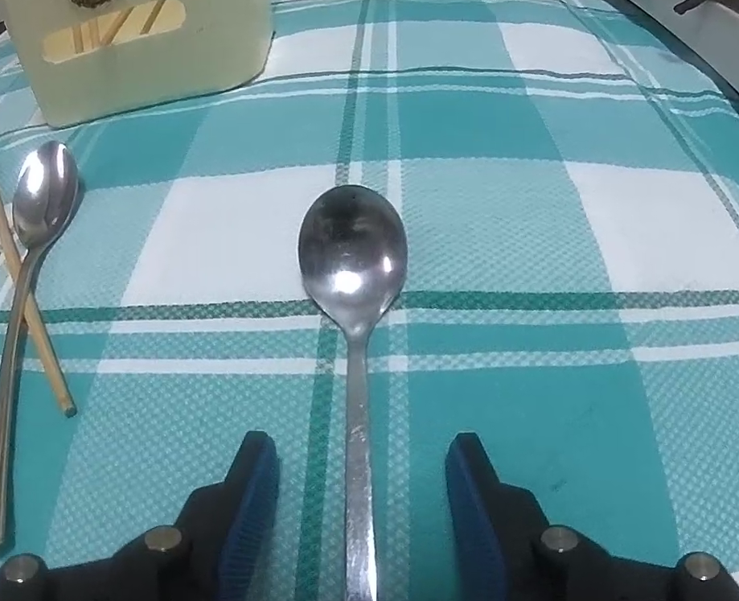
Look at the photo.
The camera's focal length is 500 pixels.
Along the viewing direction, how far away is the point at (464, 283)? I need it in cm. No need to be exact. Approx. 16 cm.
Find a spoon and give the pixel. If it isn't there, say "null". (356, 319)
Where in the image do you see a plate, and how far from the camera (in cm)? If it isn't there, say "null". null
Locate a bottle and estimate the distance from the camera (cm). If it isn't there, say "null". null
